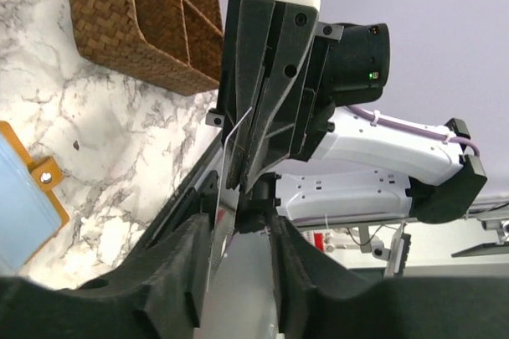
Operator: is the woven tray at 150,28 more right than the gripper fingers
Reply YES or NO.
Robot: NO
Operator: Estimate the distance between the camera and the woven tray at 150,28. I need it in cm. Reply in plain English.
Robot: Roughly 44.3 centimeters.
